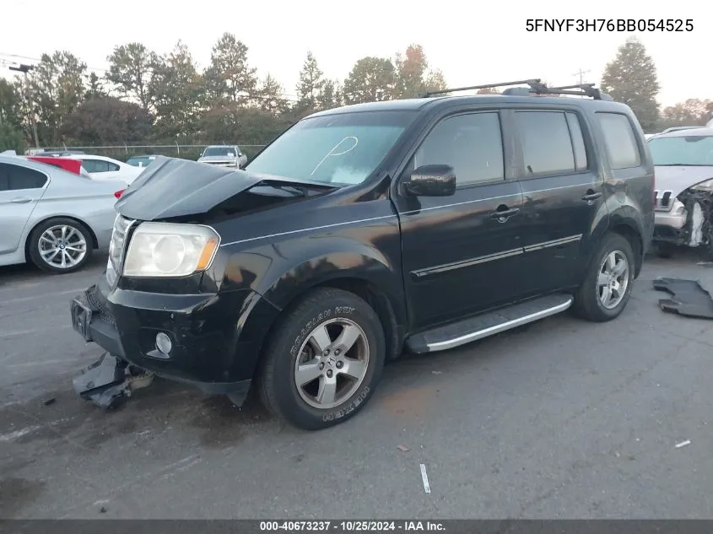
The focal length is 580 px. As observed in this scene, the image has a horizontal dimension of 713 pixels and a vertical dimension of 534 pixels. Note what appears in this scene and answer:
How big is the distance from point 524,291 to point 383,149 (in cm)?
166

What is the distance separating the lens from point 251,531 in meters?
2.63

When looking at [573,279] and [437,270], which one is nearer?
[437,270]

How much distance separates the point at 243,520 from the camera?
2.71m

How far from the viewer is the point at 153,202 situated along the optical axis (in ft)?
11.0

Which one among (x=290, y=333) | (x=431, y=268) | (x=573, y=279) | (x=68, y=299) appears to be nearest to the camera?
(x=290, y=333)

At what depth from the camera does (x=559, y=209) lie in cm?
466

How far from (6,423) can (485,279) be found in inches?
128

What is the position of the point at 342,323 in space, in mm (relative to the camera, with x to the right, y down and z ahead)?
(-80, 337, 3480)

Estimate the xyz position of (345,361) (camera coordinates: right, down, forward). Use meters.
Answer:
(-0.07, 0.58, 3.56)

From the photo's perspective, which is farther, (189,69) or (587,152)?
(189,69)

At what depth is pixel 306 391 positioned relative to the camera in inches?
140

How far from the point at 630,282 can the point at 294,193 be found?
3.77 metres

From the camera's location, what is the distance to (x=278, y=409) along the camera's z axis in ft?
10.8

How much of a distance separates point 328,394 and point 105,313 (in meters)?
1.42

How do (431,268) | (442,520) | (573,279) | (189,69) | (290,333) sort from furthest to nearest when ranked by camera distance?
1. (189,69)
2. (573,279)
3. (431,268)
4. (290,333)
5. (442,520)

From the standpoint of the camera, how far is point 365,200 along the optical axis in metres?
3.56

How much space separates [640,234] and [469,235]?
2.46m

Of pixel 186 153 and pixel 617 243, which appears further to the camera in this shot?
pixel 186 153

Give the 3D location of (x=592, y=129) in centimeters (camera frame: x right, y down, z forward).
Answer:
(206, -120, 511)

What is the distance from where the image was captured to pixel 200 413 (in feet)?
12.1

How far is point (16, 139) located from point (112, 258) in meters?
31.0

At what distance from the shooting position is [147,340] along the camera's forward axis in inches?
123
